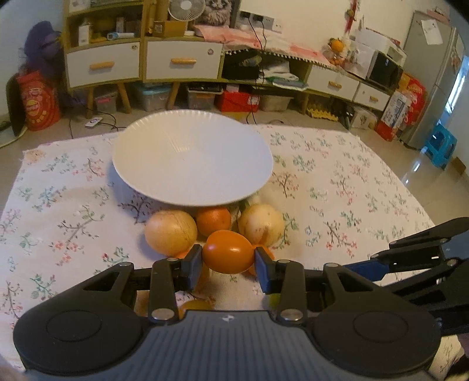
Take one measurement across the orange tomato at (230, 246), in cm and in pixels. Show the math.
Actual span: about 3.1 cm
Endpoints: (224, 273), (234, 231)
Span in pixels = sqrt((234 - 224)^2 + (273 - 231)^2) = 43 px
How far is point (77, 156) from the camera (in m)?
0.278
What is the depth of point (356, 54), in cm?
111.0
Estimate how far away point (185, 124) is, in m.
0.331
